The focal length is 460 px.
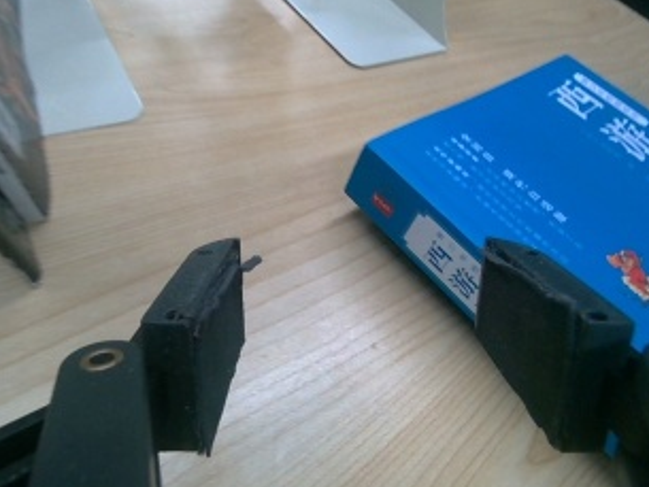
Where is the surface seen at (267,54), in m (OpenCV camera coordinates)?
(-0.035, -0.114, 0.278)

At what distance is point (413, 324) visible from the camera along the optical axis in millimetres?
192

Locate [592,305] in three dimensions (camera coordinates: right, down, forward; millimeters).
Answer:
(42, 10, 73)

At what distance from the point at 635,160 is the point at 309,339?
7.01 inches

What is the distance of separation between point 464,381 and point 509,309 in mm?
104

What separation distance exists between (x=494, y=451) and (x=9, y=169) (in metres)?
0.195

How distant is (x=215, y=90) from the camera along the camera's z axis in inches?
9.75

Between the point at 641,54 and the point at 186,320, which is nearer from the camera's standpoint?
the point at 186,320

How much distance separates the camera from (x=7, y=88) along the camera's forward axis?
17.2 cm

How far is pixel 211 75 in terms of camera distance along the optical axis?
25.5cm

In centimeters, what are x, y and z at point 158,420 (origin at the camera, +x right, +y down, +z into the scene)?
(-2.6, 2.7, 7.0)

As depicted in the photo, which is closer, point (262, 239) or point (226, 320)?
point (226, 320)

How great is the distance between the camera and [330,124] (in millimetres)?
254

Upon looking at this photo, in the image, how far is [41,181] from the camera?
0.588 feet

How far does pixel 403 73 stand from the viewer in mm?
302

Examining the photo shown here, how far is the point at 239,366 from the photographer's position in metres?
0.164

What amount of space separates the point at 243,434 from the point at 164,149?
0.439 feet

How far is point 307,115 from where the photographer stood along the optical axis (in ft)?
0.831

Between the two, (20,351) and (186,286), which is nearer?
(186,286)

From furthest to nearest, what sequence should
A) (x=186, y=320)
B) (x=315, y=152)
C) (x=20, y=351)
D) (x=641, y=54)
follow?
(x=641, y=54) → (x=315, y=152) → (x=20, y=351) → (x=186, y=320)

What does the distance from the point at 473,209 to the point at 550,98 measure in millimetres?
108

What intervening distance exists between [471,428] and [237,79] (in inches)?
8.24

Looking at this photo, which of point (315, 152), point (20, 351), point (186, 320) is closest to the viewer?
point (186, 320)
